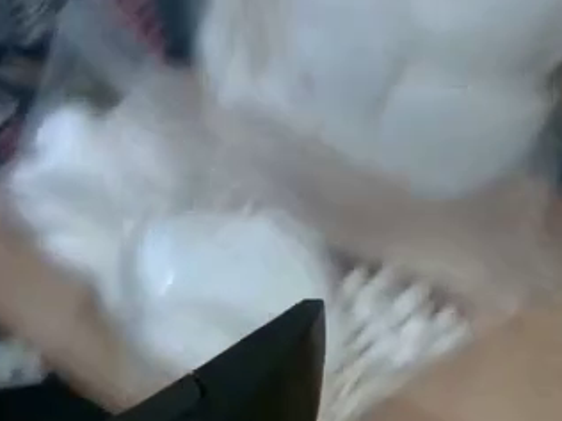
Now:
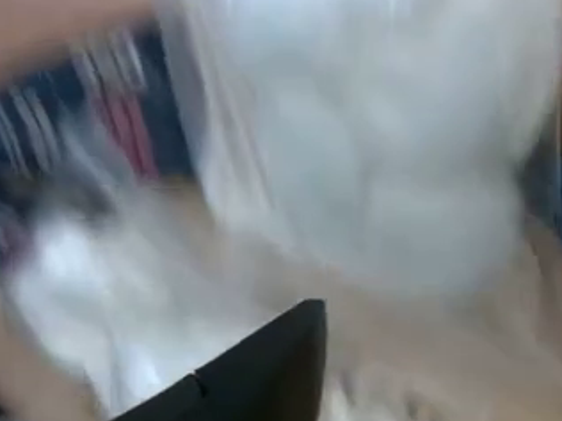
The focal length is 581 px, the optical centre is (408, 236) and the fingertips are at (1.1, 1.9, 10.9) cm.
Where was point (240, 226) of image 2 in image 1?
[249, 108]
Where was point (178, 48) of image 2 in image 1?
out of view
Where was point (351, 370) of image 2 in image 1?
[379, 257]
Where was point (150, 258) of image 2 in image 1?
[163, 151]
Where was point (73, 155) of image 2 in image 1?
[77, 36]
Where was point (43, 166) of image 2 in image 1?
[41, 48]
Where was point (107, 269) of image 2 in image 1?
[117, 164]
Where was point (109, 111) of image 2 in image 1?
out of view
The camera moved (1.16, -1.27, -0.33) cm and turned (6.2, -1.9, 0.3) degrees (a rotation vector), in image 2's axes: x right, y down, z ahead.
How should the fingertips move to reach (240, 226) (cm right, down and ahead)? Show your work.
In image 1: (249, 108)
Lens distortion: small
With the camera's turn undone = (249, 108) rotated by (-6.2, 1.9, -0.3) degrees = (272, 174)
Parallax in y = 174 − 226 = -52 px
Pixels from centre = 174 − 236 = -62 px
Depth = (focal length × move down − pixels from centre × move ahead) / parallax = (581 × (-1.27) − (-62) × (-0.33)) / (-52) = (-737.87 − 20.46) / (-52) = -758.33 / (-52) = 14.6 cm
Right of the camera = (x − centre x) × depth / focal length = (240 − 408) × 14.6 / 581 = -4.2 cm
Down from the camera = (y − centre y) × depth / focal length = (226 − 236) × 14.6 / 581 = -0.3 cm
Offset = (right, down, depth) − fingertips = (-4.2, -0.3, 14.6) − (1.1, 1.9, 10.9) = (-5.3, -2.2, 3.7) cm
Between the fingers? no
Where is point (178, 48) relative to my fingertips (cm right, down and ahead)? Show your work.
In image 1: out of view, so can't triangulate
Depth by eye ≈ 12.4 cm
Right of the camera = (x − centre x) × depth / focal length = (178 − 408) × 12.4 / 581 = -4.9 cm
Down from the camera = (y − centre y) × depth / focal length = (48 − 236) × 12.4 / 581 = -4.0 cm
Offset = (right, down, depth) − fingertips = (-4.9, -4.0, 12.4) − (1.1, 1.9, 10.9) = (-6.0, -5.9, 1.5) cm
Between the fingers? no
